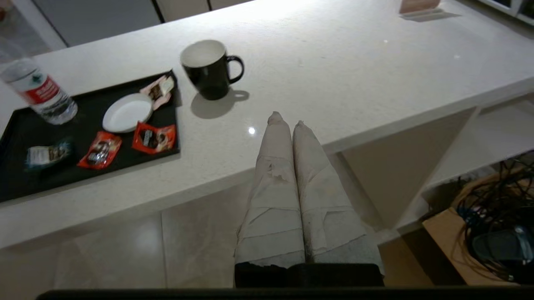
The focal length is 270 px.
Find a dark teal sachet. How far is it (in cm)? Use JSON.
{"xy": [43, 154], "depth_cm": 48.5}
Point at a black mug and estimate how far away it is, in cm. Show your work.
Pixel: (210, 68)
Endpoints: (186, 47), (229, 84)
Size in pixels = √((229 − 186)² + (84 − 47)²) = 57 px
True size ≈ 10.8 cm
Depth = focal length × true size / size in pixels = 270 × 10.8 / 57 = 51.2 cm
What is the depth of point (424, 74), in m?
0.553
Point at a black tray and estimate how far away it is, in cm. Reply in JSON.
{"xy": [25, 129], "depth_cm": 55.2}
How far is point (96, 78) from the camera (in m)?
0.649
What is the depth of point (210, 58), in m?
0.522
